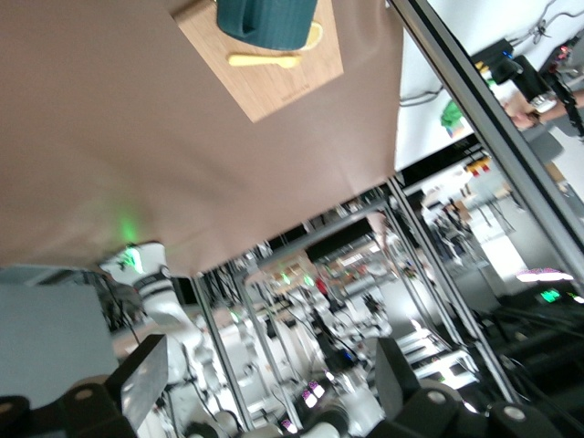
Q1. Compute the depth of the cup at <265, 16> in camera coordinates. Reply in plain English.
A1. The camera sees the cup at <265, 16> at a depth of 24.1 centimetres.

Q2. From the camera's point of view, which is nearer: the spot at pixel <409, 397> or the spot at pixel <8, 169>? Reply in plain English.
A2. Comparing the spot at pixel <409, 397> with the spot at pixel <8, 169>, the nearer to the camera is the spot at pixel <409, 397>.

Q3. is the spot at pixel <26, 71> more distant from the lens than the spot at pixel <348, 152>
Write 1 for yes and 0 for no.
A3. 0

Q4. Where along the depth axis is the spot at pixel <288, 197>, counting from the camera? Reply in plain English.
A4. The spot at pixel <288, 197> lies at roughly 145.0 centimetres from the camera.

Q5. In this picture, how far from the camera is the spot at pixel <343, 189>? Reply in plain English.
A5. The image puts the spot at pixel <343, 189> at a depth of 165.9 centimetres.

